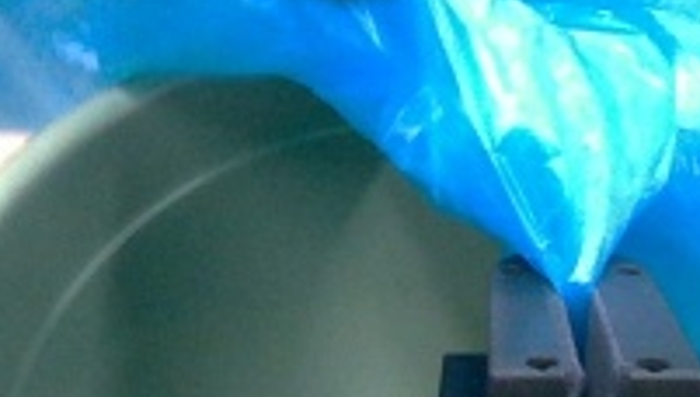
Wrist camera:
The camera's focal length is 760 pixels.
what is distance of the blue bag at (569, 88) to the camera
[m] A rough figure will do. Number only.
0.10

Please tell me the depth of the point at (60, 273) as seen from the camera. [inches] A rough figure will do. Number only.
7

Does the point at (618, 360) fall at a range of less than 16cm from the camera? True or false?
true

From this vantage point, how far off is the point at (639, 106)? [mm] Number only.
106

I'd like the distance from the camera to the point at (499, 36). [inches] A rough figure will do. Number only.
4

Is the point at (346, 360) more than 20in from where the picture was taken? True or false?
false

